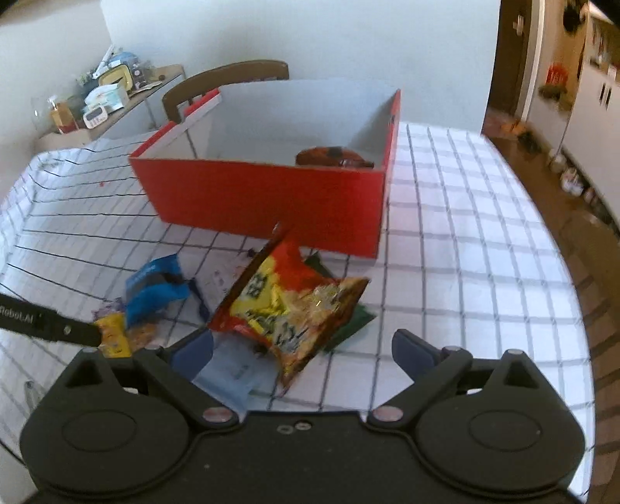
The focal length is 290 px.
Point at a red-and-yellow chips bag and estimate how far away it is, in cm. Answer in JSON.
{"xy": [281, 303], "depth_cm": 18.9}
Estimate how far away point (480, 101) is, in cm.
90.0
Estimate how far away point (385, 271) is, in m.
0.275
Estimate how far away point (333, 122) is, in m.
0.384
